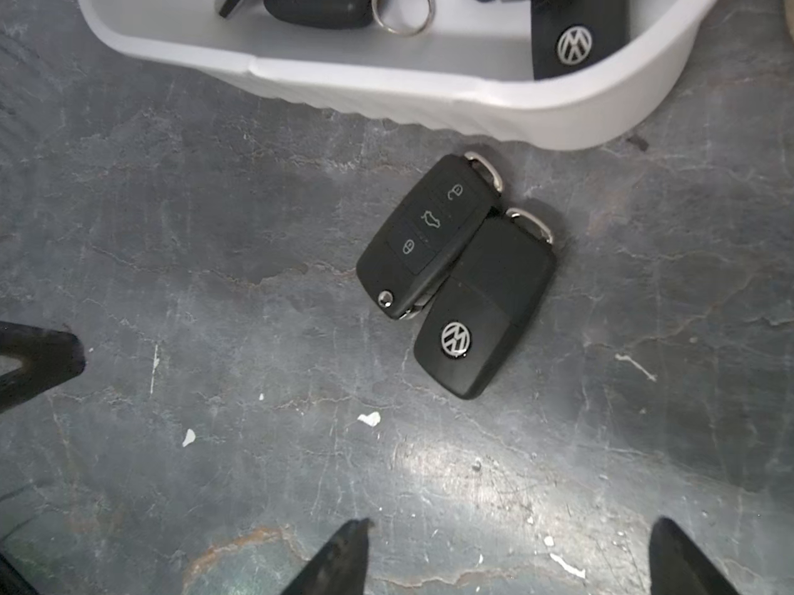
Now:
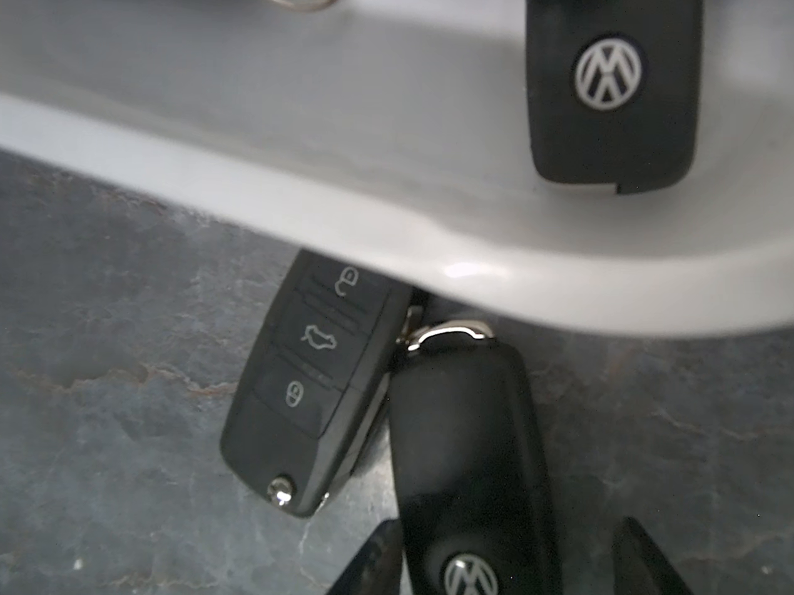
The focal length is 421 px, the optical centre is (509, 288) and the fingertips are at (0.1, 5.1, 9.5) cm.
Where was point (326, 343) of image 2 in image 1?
[434, 223]
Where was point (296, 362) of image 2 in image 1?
[414, 229]
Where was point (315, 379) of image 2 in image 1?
[422, 241]
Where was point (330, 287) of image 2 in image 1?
[445, 192]
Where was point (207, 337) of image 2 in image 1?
[345, 240]
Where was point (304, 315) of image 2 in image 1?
[426, 204]
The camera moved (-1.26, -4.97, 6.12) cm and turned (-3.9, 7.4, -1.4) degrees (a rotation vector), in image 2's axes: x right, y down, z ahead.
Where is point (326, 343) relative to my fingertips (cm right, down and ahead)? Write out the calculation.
In image 1: (434, 223)
Lens distortion: small
With the camera's turn undone = (434, 223) rotated by (3.9, -7.4, 1.4) degrees = (377, 188)
Shift in y = 188 − 343 = -155 px
Pixels from centre = 188 − 288 = -100 px
Depth = (focal length × move down − pixels from centre × move ahead) / shift = (421 × (-4.97) − (-100) × 6.12) / (-155) = (-2092.37 − (-612)) / (-155) = -1480.37 / (-155) = 9.6 cm
Right of the camera = (x − centre x) × depth / focal length = (326 − 509) × 9.6 / 421 = -4.2 cm
Down from the camera = (y − centre y) × depth / focal length = (343 − 288) × 9.6 / 421 = 1.3 cm
Offset = (right, down, depth) − fingertips = (-4.2, 1.3, 9.6) − (0.1, 5.1, 9.5) = (-4.3, -3.8, 0.1) cm
Between the fingers? no
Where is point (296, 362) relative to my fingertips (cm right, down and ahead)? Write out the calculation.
In image 1: (414, 229)
Lens distortion: small
With the camera's turn undone = (414, 229) rotated by (3.9, -7.4, 1.4) degrees = (355, 193)
Shift in y = 193 − 362 = -169 px
Pixels from centre = 193 − 288 = -95 px
Depth = (focal length × move down − pixels from centre × move ahead) / shift = (421 × (-4.97) − (-95) × 6.12) / (-169) = (-2092.37 − (-581.4)) / (-169) = -1510.97 / (-169) = 8.9 cm
Right of the camera = (x − centre x) × depth / focal length = (296 − 509) × 8.9 / 421 = -4.5 cm
Down from the camera = (y − centre y) × depth / focal length = (362 − 288) × 8.9 / 421 = 1.6 cm
Offset = (right, down, depth) − fingertips = (-4.5, 1.6, 8.9) − (0.1, 5.1, 9.5) = (-4.6, -3.5, -0.6) cm
Between the fingers? no
